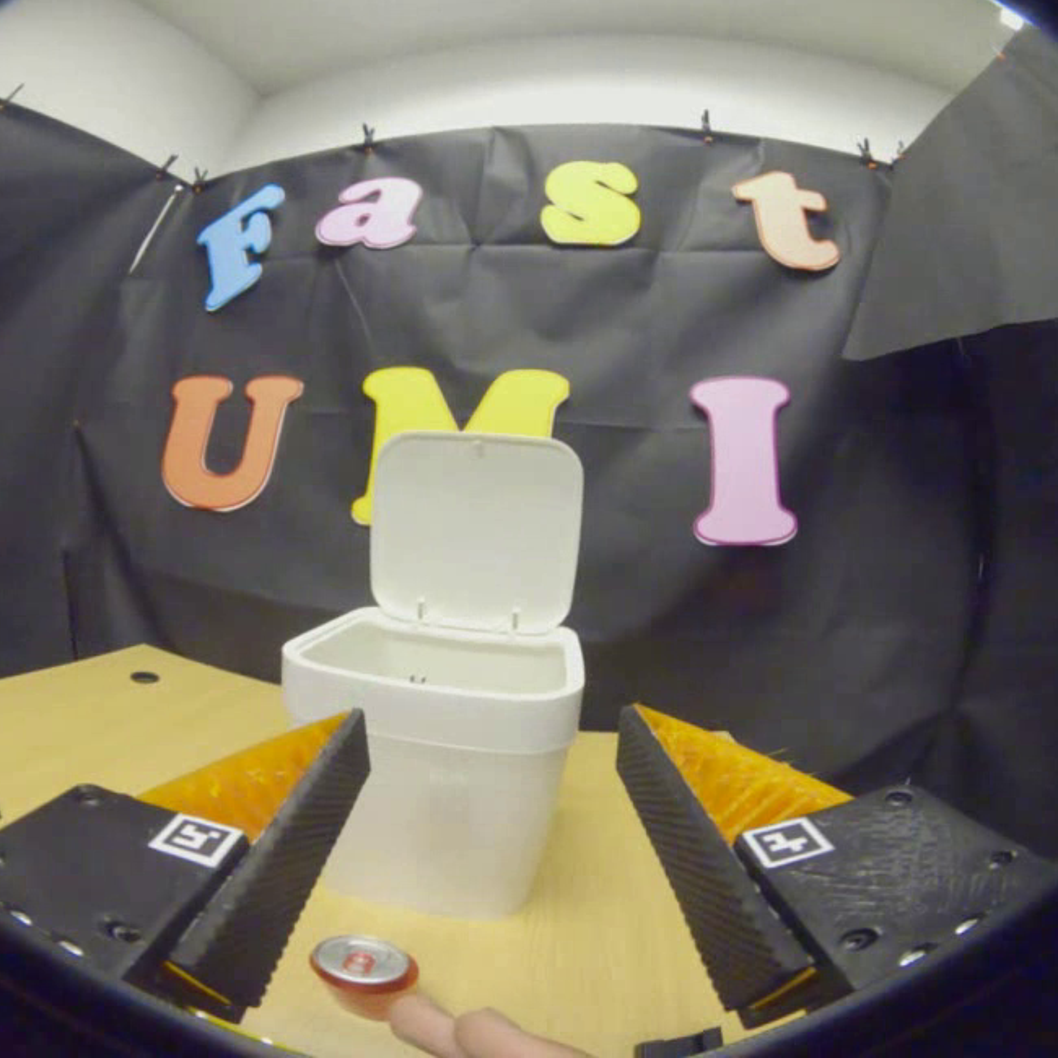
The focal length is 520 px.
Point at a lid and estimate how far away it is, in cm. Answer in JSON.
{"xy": [476, 494], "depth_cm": 46.8}
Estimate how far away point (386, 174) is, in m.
0.976
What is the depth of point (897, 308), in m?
0.581
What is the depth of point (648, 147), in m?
0.877
